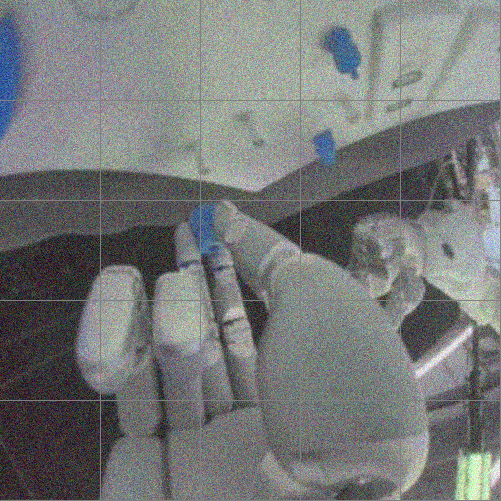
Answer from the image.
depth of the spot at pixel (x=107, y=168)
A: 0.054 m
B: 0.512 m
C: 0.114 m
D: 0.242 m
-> C
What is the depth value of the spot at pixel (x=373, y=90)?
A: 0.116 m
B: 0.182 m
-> A
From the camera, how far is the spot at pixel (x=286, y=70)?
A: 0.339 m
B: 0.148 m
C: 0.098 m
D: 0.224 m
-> C
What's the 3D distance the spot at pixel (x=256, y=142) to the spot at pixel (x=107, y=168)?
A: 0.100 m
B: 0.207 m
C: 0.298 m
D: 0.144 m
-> A
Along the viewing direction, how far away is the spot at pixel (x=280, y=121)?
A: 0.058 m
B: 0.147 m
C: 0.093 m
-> B
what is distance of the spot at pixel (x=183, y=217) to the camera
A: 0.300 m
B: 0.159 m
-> A
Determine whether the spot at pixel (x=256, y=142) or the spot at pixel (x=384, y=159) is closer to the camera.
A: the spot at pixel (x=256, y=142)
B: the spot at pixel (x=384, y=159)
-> A
